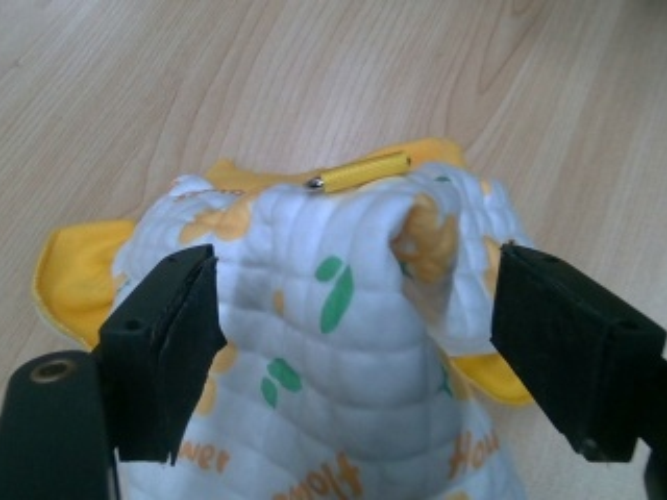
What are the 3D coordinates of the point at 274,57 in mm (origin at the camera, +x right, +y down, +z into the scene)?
(-29, -94, 217)

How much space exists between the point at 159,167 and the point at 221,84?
51mm

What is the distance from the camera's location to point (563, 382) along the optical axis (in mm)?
79

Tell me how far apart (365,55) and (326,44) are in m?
0.020

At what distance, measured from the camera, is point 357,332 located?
0.307 ft

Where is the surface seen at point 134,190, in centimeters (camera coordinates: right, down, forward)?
(-8.9, -2.7, 19.6)

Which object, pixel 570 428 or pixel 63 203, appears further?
pixel 63 203

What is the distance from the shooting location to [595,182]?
205mm

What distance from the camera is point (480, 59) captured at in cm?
22.0

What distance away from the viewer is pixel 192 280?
0.083 meters

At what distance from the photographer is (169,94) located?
21.0 centimetres

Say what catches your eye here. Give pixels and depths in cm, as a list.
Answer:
- cloth (336,313): 9.9 cm

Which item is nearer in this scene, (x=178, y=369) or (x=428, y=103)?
(x=178, y=369)

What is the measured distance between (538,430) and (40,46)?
28.4 cm

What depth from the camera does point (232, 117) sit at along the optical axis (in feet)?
0.681

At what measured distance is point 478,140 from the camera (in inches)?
8.22

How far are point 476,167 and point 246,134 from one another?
0.344 feet

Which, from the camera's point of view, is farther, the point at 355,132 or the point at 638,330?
the point at 355,132
